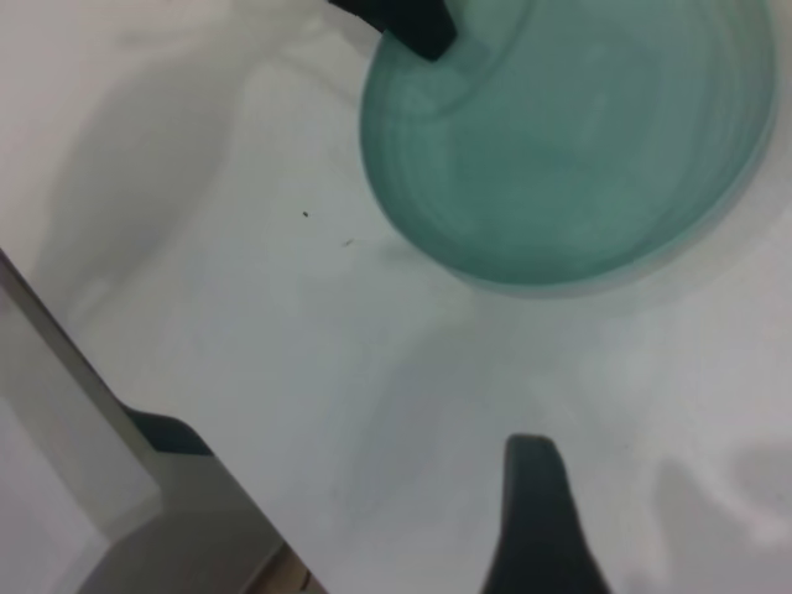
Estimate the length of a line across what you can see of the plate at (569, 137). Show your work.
Physical size ≈ 18.9 cm
Edges: (360, 142), (761, 142)
Size in pixels = 761 - 360 = 401 px
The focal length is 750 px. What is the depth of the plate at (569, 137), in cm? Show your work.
Distance = focal length · physical size / size in pixels = 750 · 18.9 / 401 = 35.3 cm
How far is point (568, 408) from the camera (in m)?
0.340
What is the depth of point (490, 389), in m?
0.357
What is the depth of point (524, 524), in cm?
9.6
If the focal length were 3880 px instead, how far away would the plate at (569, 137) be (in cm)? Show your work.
Distance = focal length · physical size / size in pixels = 3880 · 18.9 / 401 = 182.9 cm
